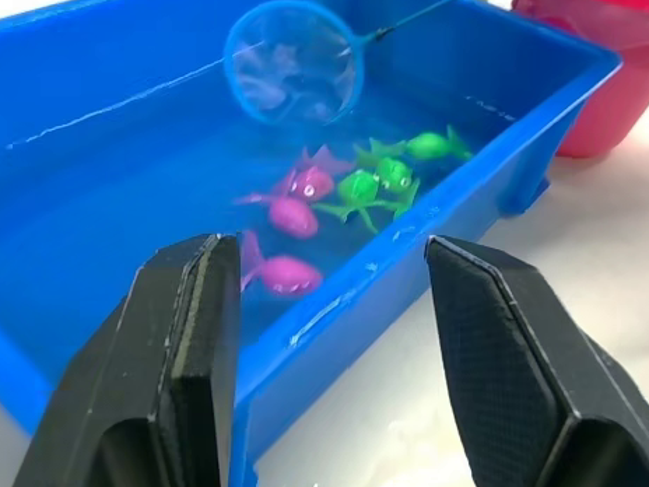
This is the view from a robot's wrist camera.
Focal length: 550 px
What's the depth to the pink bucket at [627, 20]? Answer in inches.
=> Approximately 11.1 inches
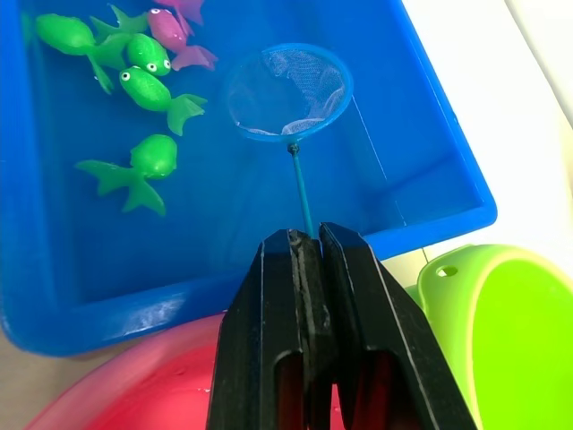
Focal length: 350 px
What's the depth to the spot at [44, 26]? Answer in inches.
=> Approximately 6.4 inches
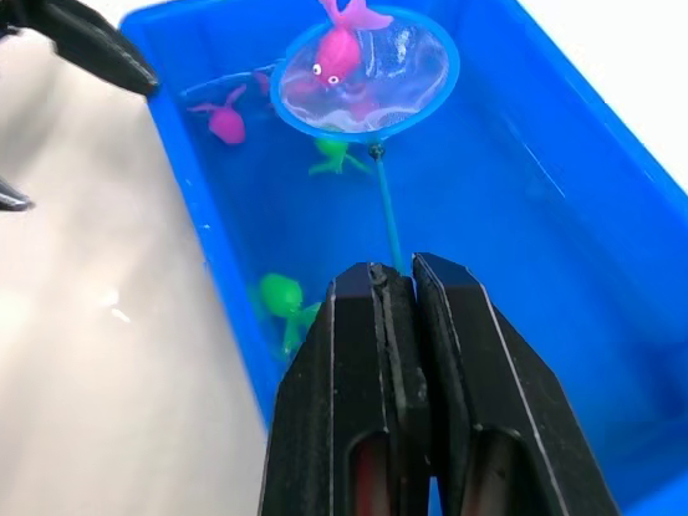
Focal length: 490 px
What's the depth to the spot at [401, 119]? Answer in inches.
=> Approximately 7.2 inches
